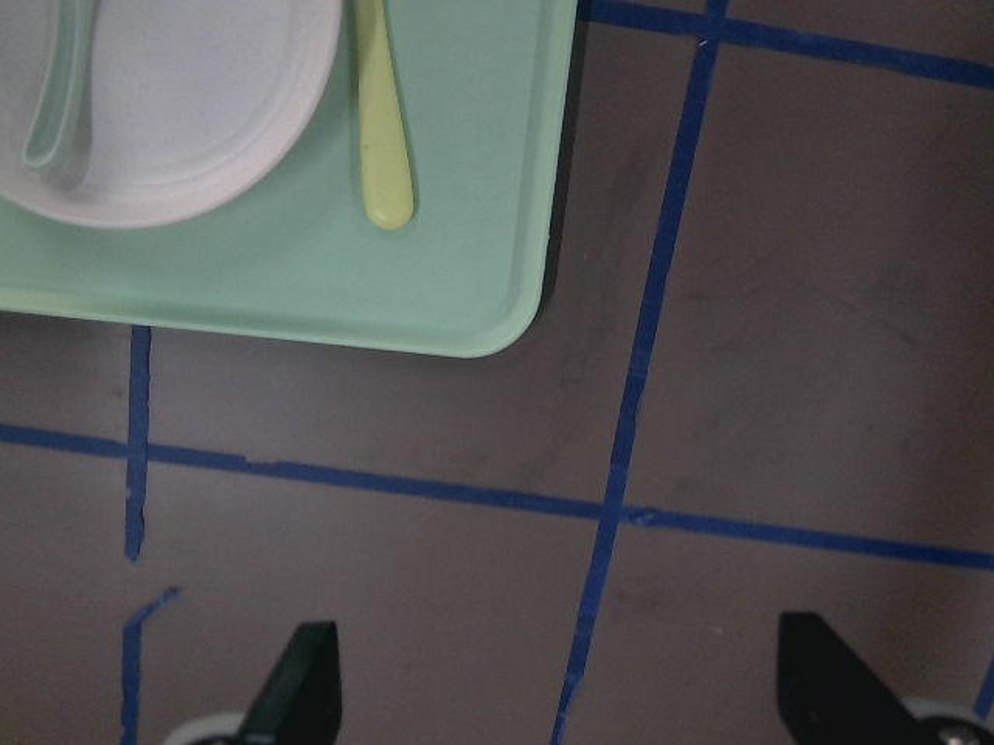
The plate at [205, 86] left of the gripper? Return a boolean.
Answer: True
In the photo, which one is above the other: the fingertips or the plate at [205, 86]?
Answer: The plate at [205, 86]
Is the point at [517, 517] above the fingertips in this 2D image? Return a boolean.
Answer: True
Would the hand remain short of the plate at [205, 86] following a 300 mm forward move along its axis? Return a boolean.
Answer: False
